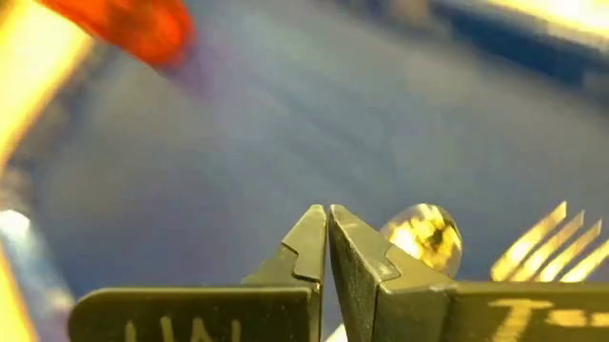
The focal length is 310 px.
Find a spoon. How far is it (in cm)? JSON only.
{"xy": [423, 238], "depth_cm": 20.2}
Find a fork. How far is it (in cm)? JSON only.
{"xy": [552, 242], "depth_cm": 18.2}
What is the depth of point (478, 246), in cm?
19.4
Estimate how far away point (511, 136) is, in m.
0.204
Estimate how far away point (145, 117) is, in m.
0.323
